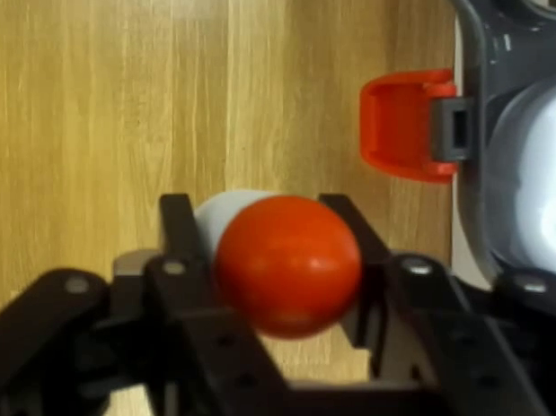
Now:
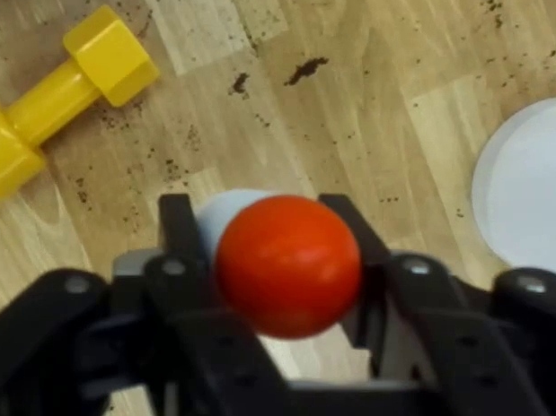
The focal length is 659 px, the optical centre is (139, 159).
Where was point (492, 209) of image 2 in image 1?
out of view
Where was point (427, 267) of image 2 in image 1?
on the gripper
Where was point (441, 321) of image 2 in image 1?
on the gripper
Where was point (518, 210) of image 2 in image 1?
out of view
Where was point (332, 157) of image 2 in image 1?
out of view
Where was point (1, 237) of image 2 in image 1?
out of view
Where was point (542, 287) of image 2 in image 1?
on the gripper
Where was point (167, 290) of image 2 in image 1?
on the gripper
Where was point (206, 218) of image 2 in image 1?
on the gripper
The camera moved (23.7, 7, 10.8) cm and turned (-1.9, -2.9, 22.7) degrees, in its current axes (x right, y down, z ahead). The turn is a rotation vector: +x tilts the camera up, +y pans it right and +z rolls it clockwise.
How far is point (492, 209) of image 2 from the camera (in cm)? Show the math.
Match in image 1: out of view, so can't triangulate
Depth ≈ 21.8 cm
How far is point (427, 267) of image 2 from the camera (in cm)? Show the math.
Match in image 1: it moves with the camera, so can't triangulate
Depth ≈ 12.7 cm
